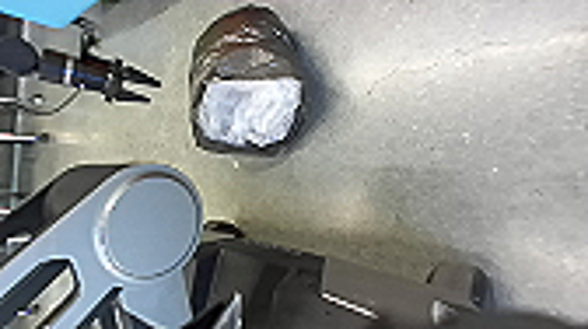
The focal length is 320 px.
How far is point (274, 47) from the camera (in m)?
0.63
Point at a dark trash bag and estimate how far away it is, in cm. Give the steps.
Position in the image: (246, 50)
Opposite edges: (190, 80), (302, 80)
Apparent size = 302 - 190 = 112 px
True size ≈ 22.9 cm
Depth = focal length · true size / apparent size = 320 · 22.9 / 112 = 65.4 cm
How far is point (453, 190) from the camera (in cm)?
55.0
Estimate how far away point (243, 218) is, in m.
0.87
